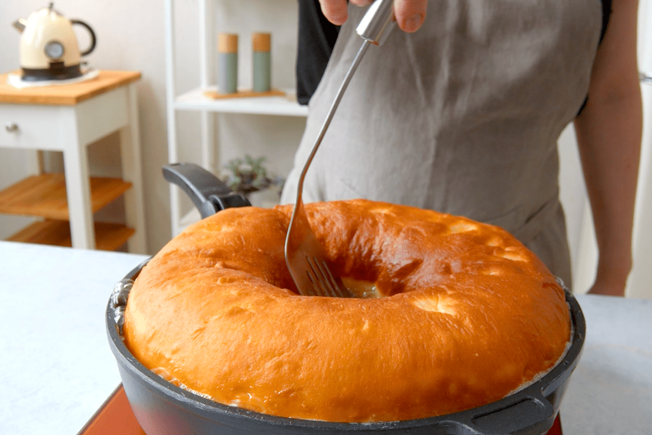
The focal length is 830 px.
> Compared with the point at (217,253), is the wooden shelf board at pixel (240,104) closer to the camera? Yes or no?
No.
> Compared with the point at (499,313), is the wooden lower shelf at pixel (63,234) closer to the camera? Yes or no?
No.
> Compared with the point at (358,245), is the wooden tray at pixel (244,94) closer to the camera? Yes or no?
No.
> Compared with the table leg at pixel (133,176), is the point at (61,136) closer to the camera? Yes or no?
Yes.
